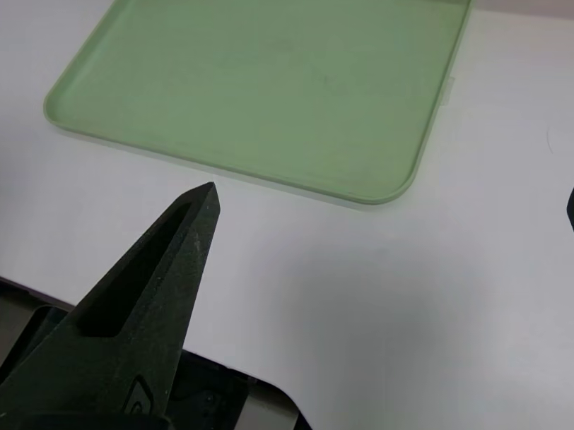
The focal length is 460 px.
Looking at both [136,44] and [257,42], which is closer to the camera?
[257,42]

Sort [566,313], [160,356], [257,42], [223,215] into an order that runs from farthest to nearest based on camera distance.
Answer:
[257,42] > [223,215] > [566,313] > [160,356]

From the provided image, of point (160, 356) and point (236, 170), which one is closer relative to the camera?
point (160, 356)

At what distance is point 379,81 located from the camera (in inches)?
15.53

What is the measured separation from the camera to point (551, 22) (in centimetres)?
37.3

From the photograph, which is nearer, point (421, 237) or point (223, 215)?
point (421, 237)

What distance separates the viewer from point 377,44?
413 mm

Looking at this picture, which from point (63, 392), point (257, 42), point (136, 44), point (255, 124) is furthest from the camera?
point (136, 44)

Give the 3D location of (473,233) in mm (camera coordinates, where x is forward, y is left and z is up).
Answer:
(316, -134, -13)

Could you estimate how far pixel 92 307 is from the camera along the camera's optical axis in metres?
0.08

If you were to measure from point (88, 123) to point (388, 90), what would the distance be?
0.29 m

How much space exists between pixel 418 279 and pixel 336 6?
0.29 m

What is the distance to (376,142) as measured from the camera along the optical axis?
1.212 ft

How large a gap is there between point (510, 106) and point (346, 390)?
254 mm

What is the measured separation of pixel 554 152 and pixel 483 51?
0.12 metres

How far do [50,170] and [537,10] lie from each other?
0.47 metres

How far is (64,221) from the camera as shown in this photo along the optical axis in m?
0.43

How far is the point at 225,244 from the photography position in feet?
1.22

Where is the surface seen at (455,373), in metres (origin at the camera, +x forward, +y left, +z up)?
(0.281, -0.108, -0.102)

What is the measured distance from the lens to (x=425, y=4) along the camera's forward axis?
0.42 metres

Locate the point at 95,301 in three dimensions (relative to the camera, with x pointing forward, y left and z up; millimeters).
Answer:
(85, 33, -15)

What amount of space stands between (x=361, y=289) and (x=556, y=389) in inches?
5.49

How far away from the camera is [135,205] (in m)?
0.41
